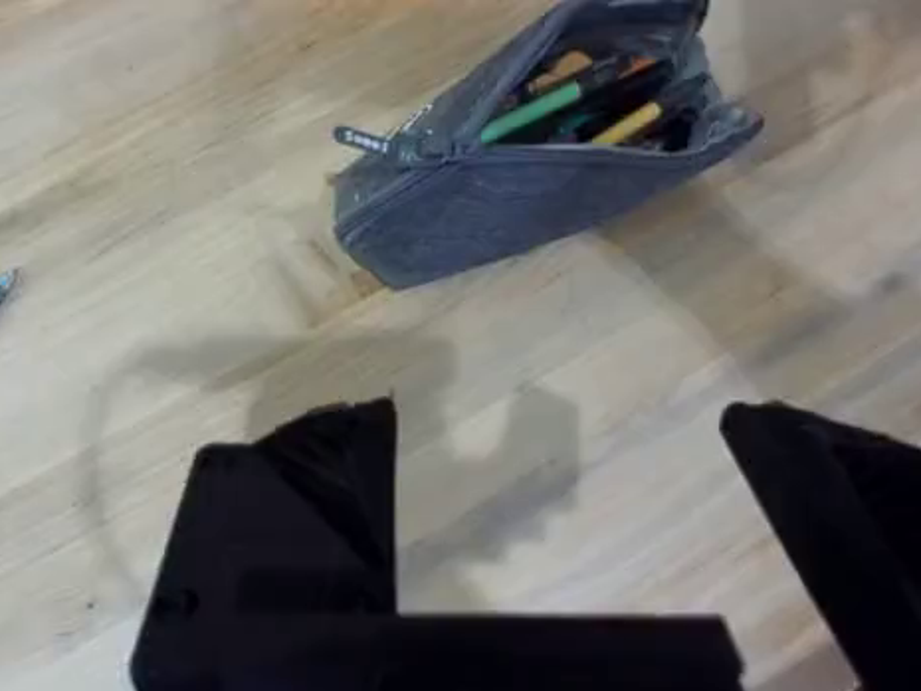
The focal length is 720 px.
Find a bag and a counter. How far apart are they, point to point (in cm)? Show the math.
Bag: at (531, 147), depth ≈ 34.3 cm
Counter: at (66, 161), depth ≈ 40.1 cm
Difference in the image plane ≈ 24.8 cm
Depth difference = 40.1 - 34.3 = 5.8 cm
Straight-line distance = √(difference in the image plane² + depth difference²) = √(24.8² + 5.8²) = 25.5 cm
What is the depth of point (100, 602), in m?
0.391
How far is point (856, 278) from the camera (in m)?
0.462
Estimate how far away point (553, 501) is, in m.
0.427
